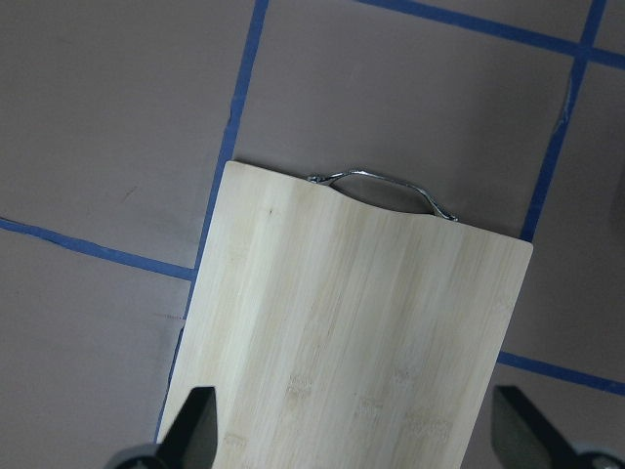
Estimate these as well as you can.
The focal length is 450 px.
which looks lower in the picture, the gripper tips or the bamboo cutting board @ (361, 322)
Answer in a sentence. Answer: The gripper tips are lower in the picture.
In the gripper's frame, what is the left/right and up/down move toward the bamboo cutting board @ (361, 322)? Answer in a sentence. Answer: Shift 2.2 cm right and 3.0 cm down.
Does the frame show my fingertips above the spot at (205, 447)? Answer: Yes.
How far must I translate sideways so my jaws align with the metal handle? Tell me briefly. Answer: Probably 5.0 cm right.
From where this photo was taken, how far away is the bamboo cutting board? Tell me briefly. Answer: 34.8 cm or so.
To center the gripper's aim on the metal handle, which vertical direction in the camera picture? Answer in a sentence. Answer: Move the hand up.
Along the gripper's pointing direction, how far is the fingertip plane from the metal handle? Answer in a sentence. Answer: The metal handle is 19.8 cm ahead.
